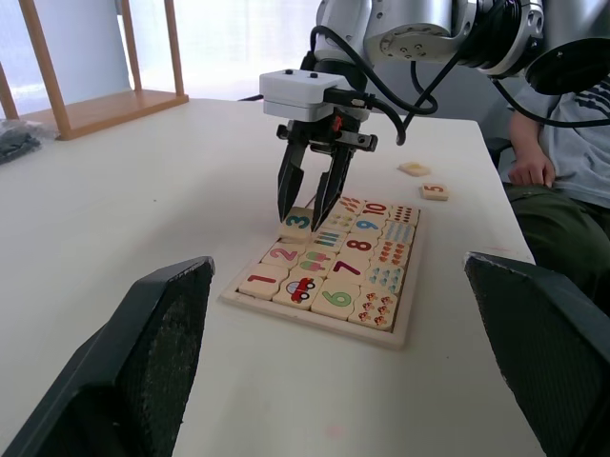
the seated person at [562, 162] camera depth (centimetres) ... 91.8
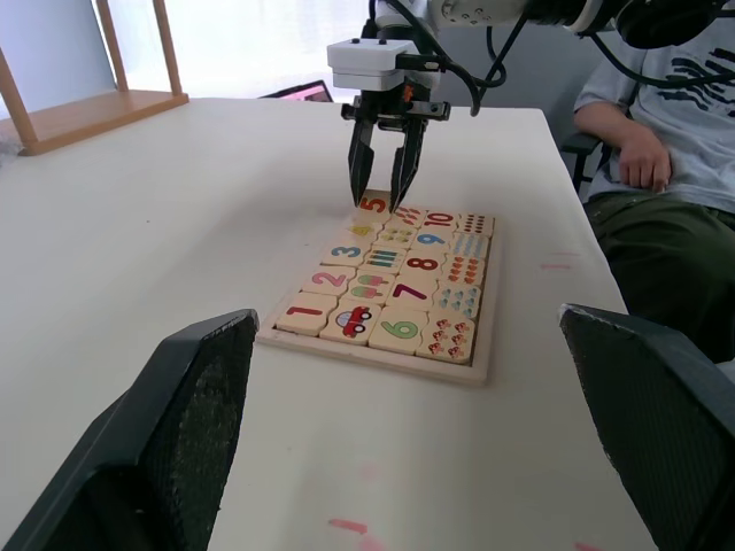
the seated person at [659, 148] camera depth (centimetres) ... 90.0
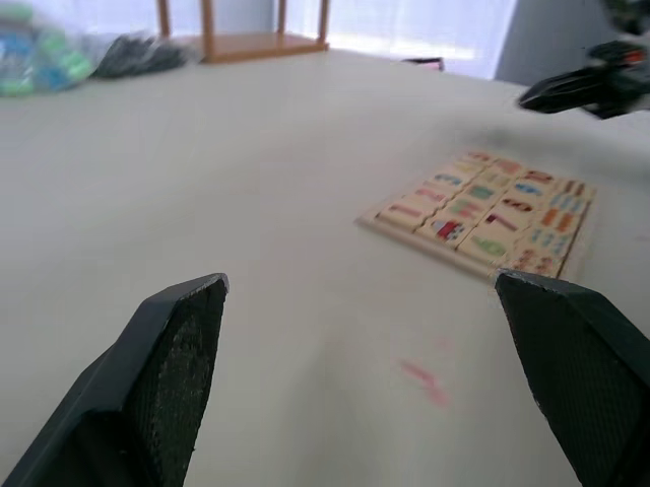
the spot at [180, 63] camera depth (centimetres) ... 59.3
